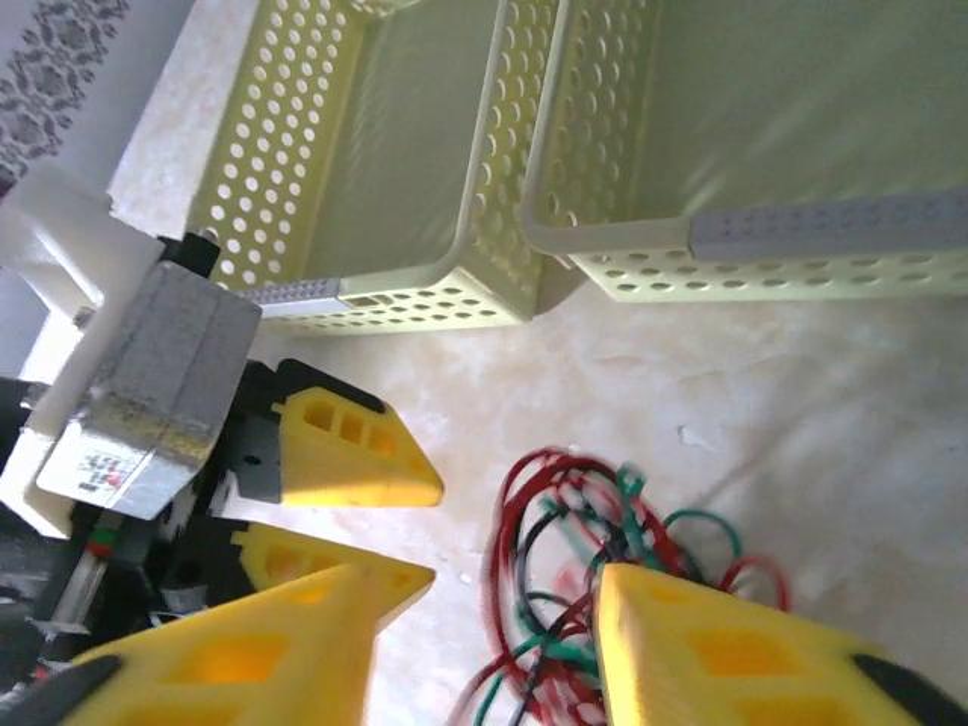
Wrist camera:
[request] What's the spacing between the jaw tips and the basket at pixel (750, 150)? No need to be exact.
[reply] 25cm
